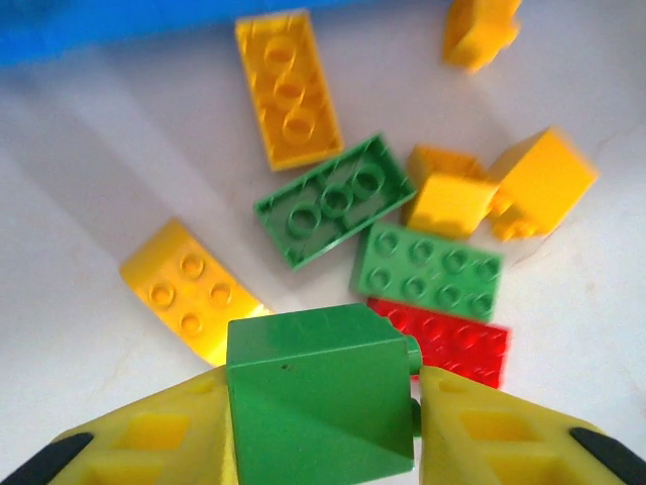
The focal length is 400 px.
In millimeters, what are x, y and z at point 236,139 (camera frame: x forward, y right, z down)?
(186, -41, -48)

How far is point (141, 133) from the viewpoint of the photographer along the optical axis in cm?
18.0

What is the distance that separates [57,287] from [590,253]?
10.26 inches

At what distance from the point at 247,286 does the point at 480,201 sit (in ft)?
0.361

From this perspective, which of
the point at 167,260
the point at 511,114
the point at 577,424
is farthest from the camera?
the point at 511,114

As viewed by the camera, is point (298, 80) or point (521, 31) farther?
point (521, 31)

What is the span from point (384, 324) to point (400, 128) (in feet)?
0.435

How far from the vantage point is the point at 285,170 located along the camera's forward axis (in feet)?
0.617

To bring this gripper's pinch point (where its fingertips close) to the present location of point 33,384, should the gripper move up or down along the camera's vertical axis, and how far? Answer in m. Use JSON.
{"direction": "down", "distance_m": 0.025}

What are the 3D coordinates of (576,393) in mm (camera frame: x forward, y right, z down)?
(202, 130, 78)

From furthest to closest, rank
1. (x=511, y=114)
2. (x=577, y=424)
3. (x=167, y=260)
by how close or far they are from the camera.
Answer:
(x=511, y=114) → (x=167, y=260) → (x=577, y=424)

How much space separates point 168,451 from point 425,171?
0.145m

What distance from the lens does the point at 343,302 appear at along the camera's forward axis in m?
0.188

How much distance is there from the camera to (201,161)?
0.183m

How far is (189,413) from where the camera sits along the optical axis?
0.071 m

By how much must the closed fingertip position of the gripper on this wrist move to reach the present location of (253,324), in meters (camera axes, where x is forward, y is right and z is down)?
(0.005, -0.019, -0.014)

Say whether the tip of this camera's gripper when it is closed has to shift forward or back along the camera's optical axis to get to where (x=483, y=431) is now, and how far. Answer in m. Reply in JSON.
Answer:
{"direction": "back", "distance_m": 0.022}

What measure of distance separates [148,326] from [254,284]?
5.0cm

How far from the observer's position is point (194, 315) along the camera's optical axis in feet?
0.520

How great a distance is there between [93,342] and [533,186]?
0.203 meters

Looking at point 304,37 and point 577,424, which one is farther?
point 304,37

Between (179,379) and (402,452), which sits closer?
(402,452)

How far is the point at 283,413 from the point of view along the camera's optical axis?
0.255 ft

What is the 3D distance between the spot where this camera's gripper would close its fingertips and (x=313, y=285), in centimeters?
9.4

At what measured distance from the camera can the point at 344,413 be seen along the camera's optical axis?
8.0cm

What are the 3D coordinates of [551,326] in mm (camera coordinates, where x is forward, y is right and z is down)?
(203, 117, 44)

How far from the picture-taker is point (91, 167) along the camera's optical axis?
17.6cm
